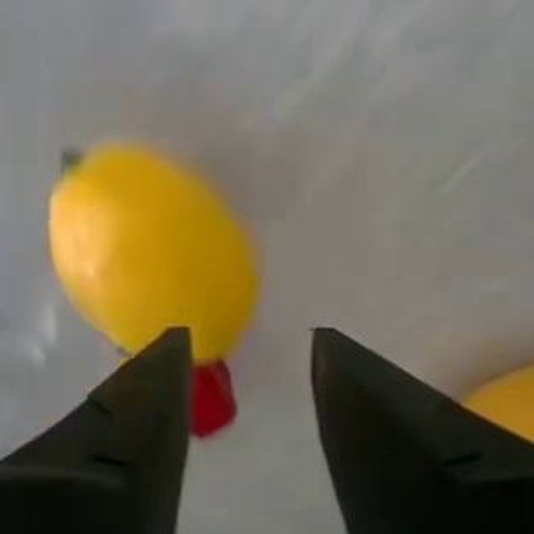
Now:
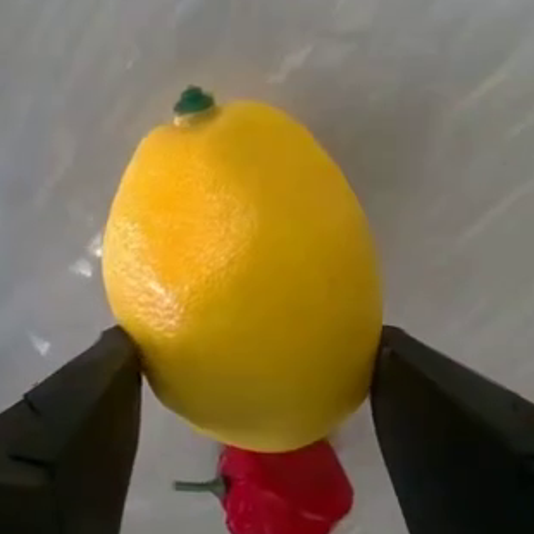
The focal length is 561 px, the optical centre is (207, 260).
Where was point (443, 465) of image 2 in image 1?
on the gripper
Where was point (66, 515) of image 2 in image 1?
on the gripper
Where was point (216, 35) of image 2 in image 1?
[113, 58]
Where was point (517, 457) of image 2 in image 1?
on the gripper
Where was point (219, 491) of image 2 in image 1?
hidden
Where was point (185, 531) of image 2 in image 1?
hidden
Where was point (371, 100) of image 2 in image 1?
[221, 103]
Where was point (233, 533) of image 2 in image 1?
hidden
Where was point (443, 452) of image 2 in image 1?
on the gripper
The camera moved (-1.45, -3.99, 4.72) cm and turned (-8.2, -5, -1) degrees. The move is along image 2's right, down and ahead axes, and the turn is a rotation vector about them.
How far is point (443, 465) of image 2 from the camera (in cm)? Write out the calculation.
Same point in image 1: it moves with the camera, so can't triangulate
Depth ≈ 7.7 cm
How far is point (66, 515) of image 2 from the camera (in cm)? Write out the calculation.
Same point in image 1: it moves with the camera, so can't triangulate
Depth ≈ 6.6 cm
